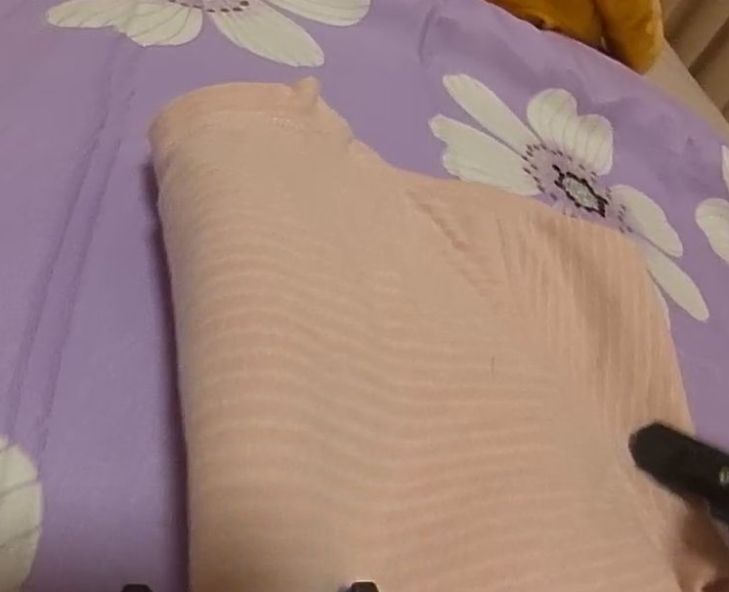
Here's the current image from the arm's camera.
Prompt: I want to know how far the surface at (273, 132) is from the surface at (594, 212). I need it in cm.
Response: 27.0 centimetres

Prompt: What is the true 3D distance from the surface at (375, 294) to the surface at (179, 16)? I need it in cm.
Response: 27.3 centimetres

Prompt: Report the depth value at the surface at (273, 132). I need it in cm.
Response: 19.2 centimetres

